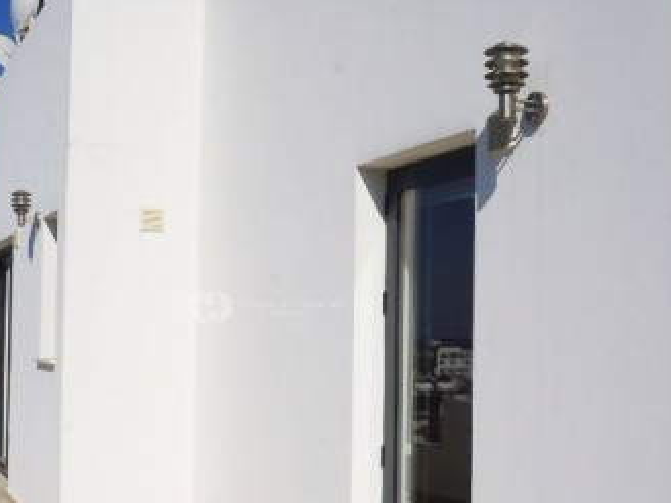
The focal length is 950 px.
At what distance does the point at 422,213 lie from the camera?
4.03 metres

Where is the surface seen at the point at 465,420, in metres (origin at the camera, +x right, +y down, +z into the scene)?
(0.50, 0.65, 3.65)

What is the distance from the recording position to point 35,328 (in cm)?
676

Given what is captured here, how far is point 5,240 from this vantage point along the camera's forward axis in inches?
319

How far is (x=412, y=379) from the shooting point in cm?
405

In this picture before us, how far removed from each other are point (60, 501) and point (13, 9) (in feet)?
18.6

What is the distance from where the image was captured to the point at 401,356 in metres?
4.11

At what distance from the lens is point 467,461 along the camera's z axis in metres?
3.62

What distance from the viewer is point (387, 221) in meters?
4.24

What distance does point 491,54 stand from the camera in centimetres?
307

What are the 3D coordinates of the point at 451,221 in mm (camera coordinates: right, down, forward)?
(455, -115, 3810)

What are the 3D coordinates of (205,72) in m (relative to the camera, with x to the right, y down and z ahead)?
(-0.83, -1.13, 6.07)

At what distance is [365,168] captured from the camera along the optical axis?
4.20m
